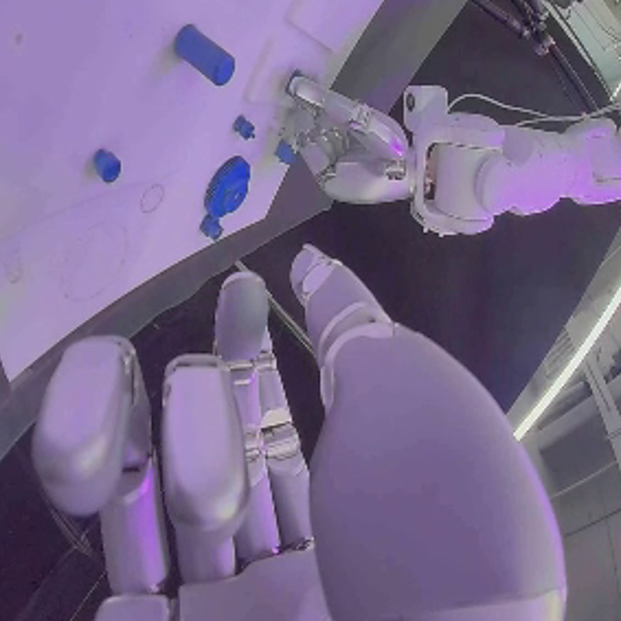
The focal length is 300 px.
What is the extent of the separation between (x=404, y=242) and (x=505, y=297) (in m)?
0.46

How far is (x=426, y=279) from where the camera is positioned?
1095 millimetres

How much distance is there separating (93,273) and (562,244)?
1428 millimetres

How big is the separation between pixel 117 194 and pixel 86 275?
0.06 meters

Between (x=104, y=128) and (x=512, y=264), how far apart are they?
126.2 centimetres

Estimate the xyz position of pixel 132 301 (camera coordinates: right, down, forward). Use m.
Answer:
(-0.190, -0.013, 0.288)

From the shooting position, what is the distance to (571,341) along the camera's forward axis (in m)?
2.10

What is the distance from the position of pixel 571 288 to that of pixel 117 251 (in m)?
1.47

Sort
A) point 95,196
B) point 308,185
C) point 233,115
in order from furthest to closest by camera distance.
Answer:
point 308,185 → point 233,115 → point 95,196

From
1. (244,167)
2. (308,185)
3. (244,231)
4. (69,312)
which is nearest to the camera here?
(69,312)

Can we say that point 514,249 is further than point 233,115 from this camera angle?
Yes

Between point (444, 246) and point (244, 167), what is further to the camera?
point (444, 246)

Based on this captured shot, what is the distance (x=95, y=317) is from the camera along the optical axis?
0.783 feet

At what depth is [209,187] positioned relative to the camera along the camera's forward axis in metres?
0.29

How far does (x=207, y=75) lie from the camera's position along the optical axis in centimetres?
14.6

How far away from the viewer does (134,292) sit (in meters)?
0.28

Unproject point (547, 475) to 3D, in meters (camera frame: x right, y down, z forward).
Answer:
(2.196, 1.140, 1.988)

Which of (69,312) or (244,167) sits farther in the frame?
(244,167)

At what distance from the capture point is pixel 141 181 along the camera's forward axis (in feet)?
0.63

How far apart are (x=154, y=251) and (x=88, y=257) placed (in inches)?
3.34

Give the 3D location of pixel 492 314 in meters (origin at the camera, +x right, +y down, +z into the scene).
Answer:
(0.730, -0.007, 1.057)

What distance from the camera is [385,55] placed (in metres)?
0.43

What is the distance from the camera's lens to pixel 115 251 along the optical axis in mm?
220
